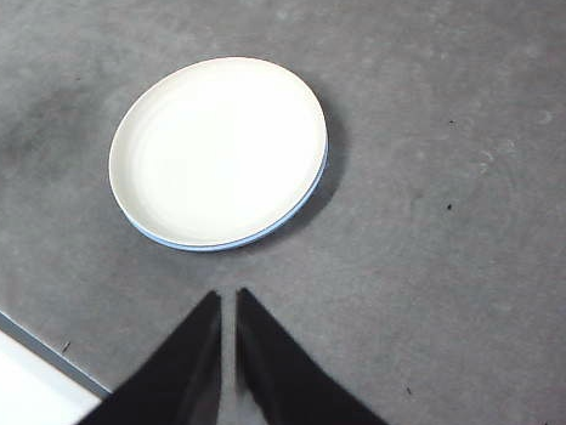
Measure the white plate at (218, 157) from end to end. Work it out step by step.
Actual size: about 20.1 cm
Edges: (119, 203), (318, 104)
Size in pixels = sqrt((318 - 119)^2 + (203 - 104)^2) = 222 px
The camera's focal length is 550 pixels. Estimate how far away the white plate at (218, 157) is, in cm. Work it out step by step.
Depth = focal length * actual size / size in pixels = 550 * 20.1 / 222 = 49.8 cm
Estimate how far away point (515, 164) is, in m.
0.441
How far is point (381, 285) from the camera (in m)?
0.414
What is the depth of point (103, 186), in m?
0.545
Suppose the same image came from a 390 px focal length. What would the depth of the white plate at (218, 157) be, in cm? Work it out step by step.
Depth = focal length * actual size / size in pixels = 390 * 20.1 / 222 = 35.3 cm
